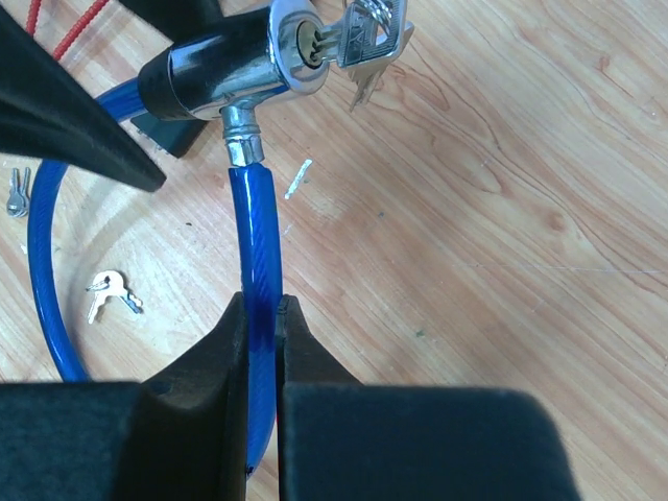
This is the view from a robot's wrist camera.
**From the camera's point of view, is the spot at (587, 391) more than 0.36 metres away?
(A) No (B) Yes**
(A)

